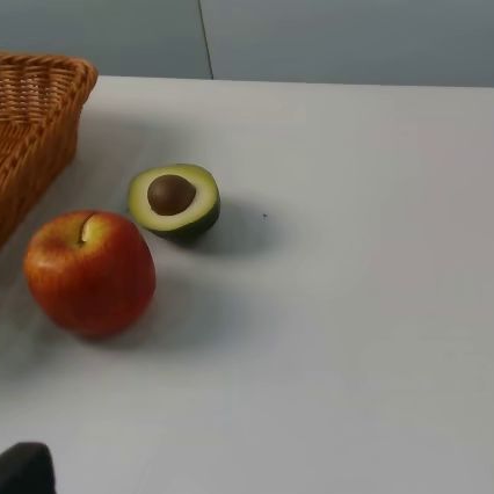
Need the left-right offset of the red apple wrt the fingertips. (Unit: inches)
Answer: left 5.3 inches
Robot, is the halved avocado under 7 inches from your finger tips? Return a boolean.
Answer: false
